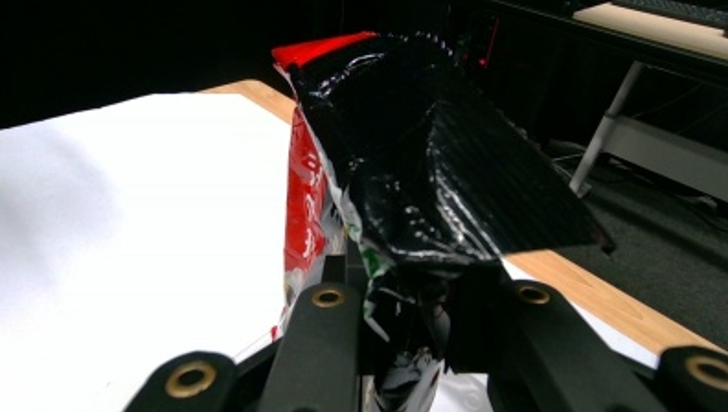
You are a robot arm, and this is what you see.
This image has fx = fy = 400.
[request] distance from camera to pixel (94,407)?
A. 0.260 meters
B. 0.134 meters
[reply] A
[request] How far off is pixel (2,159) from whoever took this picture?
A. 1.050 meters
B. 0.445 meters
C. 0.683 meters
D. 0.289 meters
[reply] B
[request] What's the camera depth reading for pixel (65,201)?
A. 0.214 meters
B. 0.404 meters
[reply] B
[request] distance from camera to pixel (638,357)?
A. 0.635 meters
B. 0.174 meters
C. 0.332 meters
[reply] C
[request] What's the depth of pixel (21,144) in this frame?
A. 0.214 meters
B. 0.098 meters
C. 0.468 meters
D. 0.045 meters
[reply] C
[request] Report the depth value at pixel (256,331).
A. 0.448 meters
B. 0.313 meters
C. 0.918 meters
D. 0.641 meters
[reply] B
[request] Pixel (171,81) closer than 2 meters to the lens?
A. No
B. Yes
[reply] B
